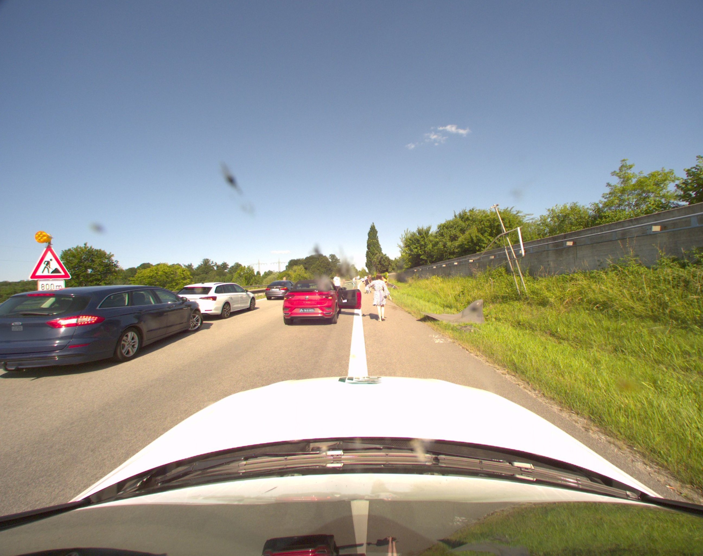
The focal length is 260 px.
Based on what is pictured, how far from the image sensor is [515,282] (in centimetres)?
1052

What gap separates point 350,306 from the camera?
1083cm

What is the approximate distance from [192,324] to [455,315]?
31.2ft

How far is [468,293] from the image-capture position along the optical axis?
1346 centimetres

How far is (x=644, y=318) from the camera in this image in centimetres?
540

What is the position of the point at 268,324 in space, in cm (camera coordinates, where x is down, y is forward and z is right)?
(163, 906, -304)

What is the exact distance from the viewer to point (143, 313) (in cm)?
567

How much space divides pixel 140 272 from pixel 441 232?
146 feet

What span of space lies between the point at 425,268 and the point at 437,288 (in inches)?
355

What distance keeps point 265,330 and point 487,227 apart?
15.7m

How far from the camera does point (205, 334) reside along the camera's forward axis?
7.55 meters

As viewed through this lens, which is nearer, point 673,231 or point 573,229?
point 673,231

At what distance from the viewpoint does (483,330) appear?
6.65 m

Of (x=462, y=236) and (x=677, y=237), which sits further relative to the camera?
(x=462, y=236)

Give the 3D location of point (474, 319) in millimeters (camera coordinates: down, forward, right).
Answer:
(1532, 9530, 4285)

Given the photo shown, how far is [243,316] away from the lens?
11362 millimetres

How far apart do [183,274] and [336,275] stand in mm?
33684

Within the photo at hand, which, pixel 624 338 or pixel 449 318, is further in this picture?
pixel 449 318

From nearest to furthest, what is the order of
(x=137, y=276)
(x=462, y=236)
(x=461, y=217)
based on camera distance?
(x=462, y=236) < (x=461, y=217) < (x=137, y=276)

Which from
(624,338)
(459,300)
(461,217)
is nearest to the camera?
(624,338)

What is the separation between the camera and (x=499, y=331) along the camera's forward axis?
6.92 metres

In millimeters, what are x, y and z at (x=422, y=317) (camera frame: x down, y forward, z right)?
(1509, 9846, 2471)

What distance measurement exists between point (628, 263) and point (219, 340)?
11.1m
